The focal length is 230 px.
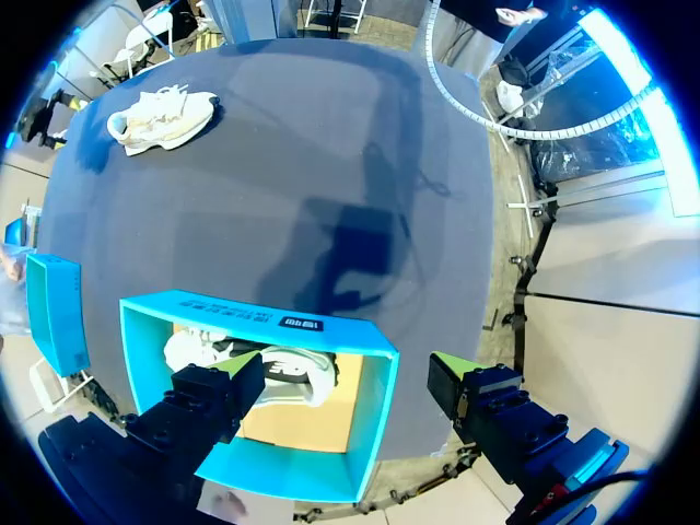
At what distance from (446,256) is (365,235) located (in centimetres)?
15.2

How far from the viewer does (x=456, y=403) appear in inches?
3.15

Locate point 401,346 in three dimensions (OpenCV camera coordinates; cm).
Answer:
(9.4, 13.6, 38.0)

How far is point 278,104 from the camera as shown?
13.91 inches

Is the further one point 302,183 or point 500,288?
point 500,288

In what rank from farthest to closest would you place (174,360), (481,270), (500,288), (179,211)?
(500,288) > (481,270) > (179,211) > (174,360)

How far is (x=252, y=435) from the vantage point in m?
0.343

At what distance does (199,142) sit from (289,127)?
18.7cm

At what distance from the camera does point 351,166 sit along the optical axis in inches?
14.52

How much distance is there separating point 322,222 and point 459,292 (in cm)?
27.7

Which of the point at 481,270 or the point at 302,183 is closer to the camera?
the point at 302,183

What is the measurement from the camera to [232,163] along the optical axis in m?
0.347

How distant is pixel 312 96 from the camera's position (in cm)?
36.0

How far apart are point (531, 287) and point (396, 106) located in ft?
4.541

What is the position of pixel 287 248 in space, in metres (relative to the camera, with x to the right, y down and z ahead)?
(-0.096, -0.030, 0.358)

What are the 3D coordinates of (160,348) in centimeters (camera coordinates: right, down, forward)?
(-32.9, 14.1, 28.7)

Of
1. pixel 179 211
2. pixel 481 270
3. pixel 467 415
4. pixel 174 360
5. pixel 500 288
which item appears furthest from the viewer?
pixel 500 288

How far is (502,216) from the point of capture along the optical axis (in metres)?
1.258

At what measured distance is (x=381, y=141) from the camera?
37.4 centimetres

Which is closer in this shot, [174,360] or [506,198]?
[174,360]

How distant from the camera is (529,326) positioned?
43.94 inches

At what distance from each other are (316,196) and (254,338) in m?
0.244

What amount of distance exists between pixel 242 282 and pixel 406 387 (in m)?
0.347
